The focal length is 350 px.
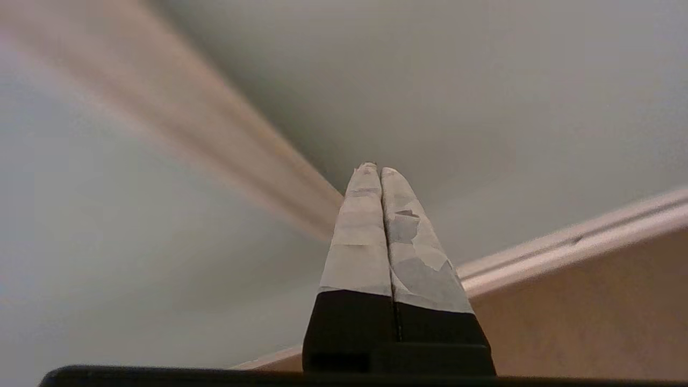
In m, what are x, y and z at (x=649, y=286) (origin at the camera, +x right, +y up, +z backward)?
(0.596, -0.181, -0.671)

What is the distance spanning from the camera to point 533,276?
28.48 inches

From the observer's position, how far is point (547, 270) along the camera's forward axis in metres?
0.72

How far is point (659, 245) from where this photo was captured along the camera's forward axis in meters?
0.69

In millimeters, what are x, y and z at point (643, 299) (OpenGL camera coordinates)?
(579, -205, -666)

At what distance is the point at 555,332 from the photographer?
68.3cm

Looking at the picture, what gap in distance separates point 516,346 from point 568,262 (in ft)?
0.67

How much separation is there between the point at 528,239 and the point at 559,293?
14.8cm

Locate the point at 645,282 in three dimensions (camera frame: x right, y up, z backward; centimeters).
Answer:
(59.2, -17.4, -67.4)

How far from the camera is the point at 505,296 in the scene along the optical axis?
727 millimetres

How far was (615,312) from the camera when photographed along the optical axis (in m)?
0.67

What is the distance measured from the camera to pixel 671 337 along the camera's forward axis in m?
0.63

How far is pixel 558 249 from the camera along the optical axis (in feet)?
2.21

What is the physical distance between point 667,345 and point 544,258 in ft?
0.84

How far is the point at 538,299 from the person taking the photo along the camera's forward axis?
710mm

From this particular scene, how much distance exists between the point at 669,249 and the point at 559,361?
1.042 feet
